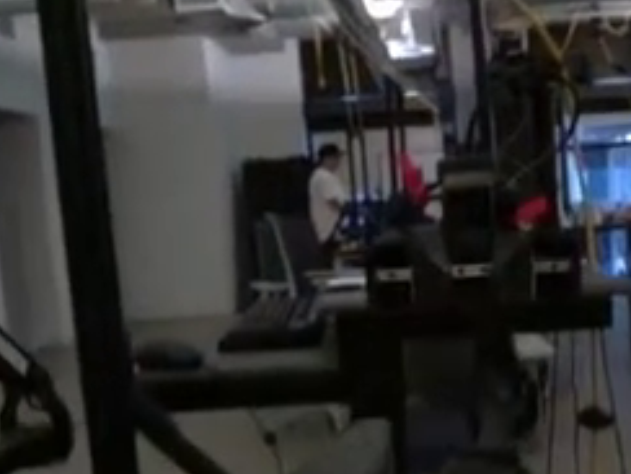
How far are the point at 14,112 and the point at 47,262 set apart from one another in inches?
46.17

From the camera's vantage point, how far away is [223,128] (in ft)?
20.87

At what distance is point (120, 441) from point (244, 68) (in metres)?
5.74

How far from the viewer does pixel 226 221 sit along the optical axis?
20.697 feet

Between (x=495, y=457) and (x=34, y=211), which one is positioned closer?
(x=495, y=457)

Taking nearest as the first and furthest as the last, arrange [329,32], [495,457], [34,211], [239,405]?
1. [495,457]
2. [239,405]
3. [329,32]
4. [34,211]

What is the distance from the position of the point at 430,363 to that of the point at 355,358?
0.10 meters

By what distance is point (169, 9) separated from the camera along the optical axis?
6222mm

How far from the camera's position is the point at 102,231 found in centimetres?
81.8

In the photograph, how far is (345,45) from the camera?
614.8 centimetres

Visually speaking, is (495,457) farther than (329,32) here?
No

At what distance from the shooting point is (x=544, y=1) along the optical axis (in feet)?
19.12

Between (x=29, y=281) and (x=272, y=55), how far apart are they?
255.5cm

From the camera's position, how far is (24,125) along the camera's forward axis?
6.94 meters

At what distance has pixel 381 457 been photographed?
9.0cm

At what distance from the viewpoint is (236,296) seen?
6.25 metres

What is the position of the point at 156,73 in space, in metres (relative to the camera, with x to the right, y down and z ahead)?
(-1.120, -1.162, 6.416)

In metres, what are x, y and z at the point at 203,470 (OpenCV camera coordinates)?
(-0.109, 0.229, 0.831)

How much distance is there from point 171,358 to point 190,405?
0.07 metres

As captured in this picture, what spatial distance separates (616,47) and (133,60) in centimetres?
346.9

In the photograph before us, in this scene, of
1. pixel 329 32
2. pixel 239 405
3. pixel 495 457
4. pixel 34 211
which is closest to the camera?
pixel 495 457

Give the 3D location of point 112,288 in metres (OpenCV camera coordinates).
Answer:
(-0.188, 0.050, 0.822)

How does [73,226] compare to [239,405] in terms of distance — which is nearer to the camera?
[73,226]
